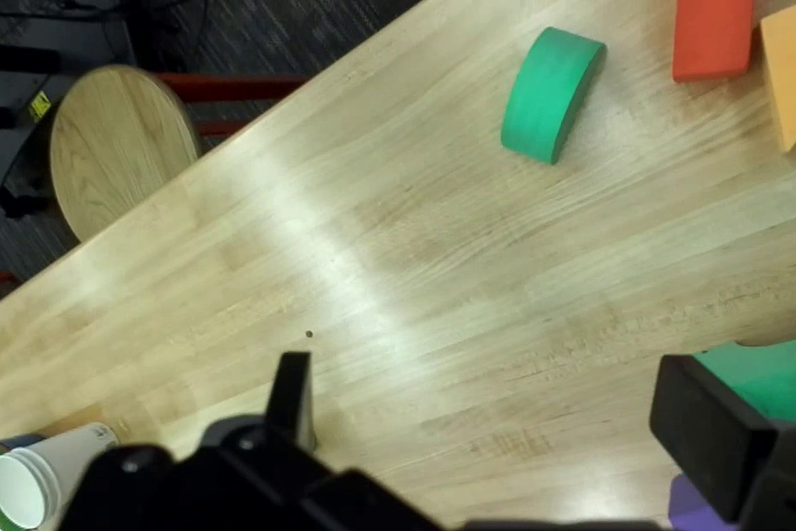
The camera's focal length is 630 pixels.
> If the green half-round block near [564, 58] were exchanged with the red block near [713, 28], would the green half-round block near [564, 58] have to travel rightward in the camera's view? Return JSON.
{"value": "yes"}
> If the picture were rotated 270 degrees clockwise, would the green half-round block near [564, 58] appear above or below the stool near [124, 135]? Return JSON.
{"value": "above"}
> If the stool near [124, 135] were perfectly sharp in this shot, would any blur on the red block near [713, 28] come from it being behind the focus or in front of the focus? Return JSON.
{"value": "in front of the focus"}
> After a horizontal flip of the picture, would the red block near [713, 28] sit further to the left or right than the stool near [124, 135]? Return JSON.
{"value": "left"}
